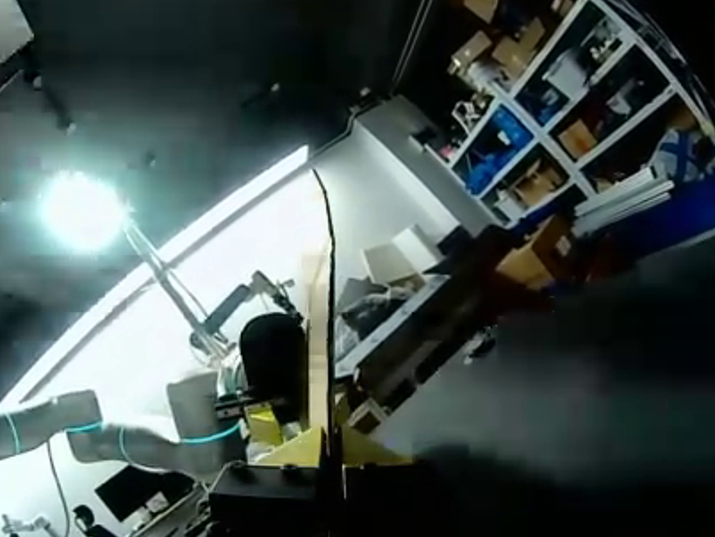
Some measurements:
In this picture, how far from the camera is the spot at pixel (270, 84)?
Its depth is about 317 cm.
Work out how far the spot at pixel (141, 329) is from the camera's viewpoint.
Close to 306 cm.
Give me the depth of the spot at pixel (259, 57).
The spot at pixel (259, 57) sits about 275 cm away.
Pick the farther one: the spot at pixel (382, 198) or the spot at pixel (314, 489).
The spot at pixel (382, 198) is more distant.
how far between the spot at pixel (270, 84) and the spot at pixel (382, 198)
161 cm or so.
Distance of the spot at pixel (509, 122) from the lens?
I'd estimate 264 cm.
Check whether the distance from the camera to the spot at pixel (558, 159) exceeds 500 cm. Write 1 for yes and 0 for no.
0
